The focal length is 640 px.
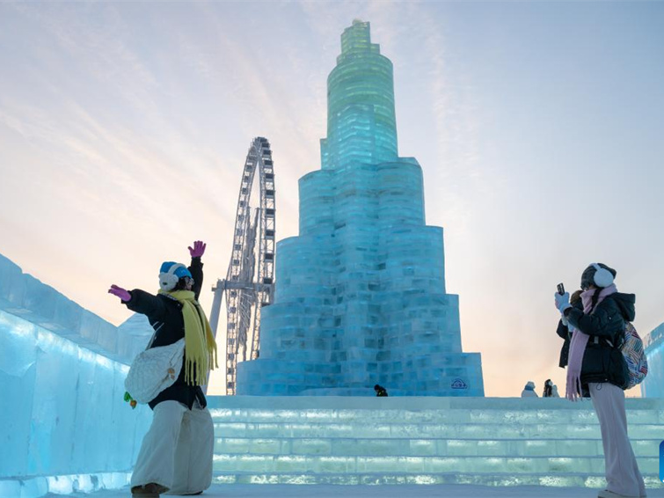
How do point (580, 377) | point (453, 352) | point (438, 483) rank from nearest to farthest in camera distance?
point (580, 377), point (438, 483), point (453, 352)

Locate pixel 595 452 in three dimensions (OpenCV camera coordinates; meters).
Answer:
(3.04, 2.35, 7.33)

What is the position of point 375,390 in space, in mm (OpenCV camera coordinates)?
(948, 3038, 13774)

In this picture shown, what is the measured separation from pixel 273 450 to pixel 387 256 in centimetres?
940

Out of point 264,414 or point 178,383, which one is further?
point 264,414

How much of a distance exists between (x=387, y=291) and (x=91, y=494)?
38.4ft

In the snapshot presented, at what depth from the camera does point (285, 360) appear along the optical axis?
15.7 metres

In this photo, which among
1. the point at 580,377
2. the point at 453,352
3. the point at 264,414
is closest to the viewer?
the point at 580,377

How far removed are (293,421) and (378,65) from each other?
12460 millimetres

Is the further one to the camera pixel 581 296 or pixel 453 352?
pixel 453 352

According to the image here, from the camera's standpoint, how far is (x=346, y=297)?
641 inches

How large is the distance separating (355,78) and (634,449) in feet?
43.1

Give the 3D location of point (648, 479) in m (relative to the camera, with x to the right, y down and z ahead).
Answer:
(3.32, 2.42, 6.67)

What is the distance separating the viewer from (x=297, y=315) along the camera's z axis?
16.1 metres

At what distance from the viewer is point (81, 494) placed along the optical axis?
480 cm

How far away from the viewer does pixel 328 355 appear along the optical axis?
16083 mm

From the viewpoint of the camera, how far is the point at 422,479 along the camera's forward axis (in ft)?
22.1

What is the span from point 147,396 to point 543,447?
16.2 feet

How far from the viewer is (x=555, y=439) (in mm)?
7418

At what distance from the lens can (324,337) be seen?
53.2ft

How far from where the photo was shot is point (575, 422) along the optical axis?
777 centimetres

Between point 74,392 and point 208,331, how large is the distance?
1249 millimetres

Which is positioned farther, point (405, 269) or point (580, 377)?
point (405, 269)
